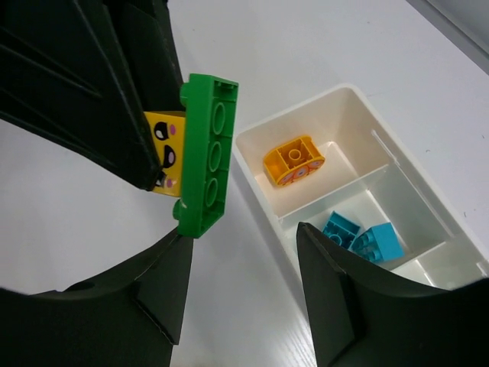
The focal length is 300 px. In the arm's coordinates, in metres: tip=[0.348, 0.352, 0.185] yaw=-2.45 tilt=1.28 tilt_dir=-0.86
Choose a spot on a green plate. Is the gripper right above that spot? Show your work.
Green plate: at (205, 157)
Spot straight below the gripper: (258, 281)
Offset right in the picture ≈ -0.011 m
Offset up in the picture ≈ 0.013 m
Picture right, in the arm's axes = (cos(yaw), sin(yaw)) = (cos(-2.45), sin(-2.45)) = (-0.770, -0.638)
Picture up, in the arm's axes = (-sin(yaw), cos(yaw)) = (0.638, -0.770)
Move = offset right * picture right + offset up * picture up = -0.011 * (-0.770, -0.638) + 0.013 * (0.638, -0.770) = (0.017, -0.003) m
Target = tip + move = (0.348, 0.352) + (0.017, -0.003) = (0.365, 0.349) m
Length of the move = sqrt(0.017^2 + (-0.003)^2) = 0.017 m
Lined up (within 0.02 m)? 0.017 < 0.02, so yes
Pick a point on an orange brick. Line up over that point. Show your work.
Orange brick: at (295, 161)
Spot straight below the gripper: (258, 281)
Offset right in the picture ≈ 0.044 m
Offset up in the picture ≈ 0.118 m
Picture right, in the arm's axes = (cos(yaw), sin(yaw)) = (cos(-2.45), sin(-2.45)) = (-0.770, -0.638)
Picture up, in the arm's axes = (-sin(yaw), cos(yaw)) = (0.638, -0.770)
Move = offset right * picture right + offset up * picture up = 0.044 * (-0.770, -0.638) + 0.118 * (0.638, -0.770) = (0.041, -0.119) m
Target = tip + move = (0.348, 0.352) + (0.041, -0.119) = (0.389, 0.233) m
Length of the move = sqrt(0.041^2 + (-0.119)^2) = 0.126 m
Already lined up (within 0.02 m)? 0.126 >= 0.02, so no
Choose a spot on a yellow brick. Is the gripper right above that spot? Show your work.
Yellow brick: at (168, 157)
Spot straight below the gripper: (258, 281)
Offset right in the picture ≈ -0.026 m
Offset up in the picture ≈ 0.015 m
Picture right, in the arm's axes = (cos(yaw), sin(yaw)) = (cos(-2.45), sin(-2.45)) = (-0.770, -0.638)
Picture up, in the arm's axes = (-sin(yaw), cos(yaw)) = (0.638, -0.770)
Move = offset right * picture right + offset up * picture up = -0.026 * (-0.770, -0.638) + 0.015 * (0.638, -0.770) = (0.030, 0.005) m
Target = tip + move = (0.348, 0.352) + (0.030, 0.005) = (0.378, 0.357) m
Length of the move = sqrt(0.030^2 + 0.005^2) = 0.030 m
Lined up (within 0.02 m)? 0.030 >= 0.02, so no
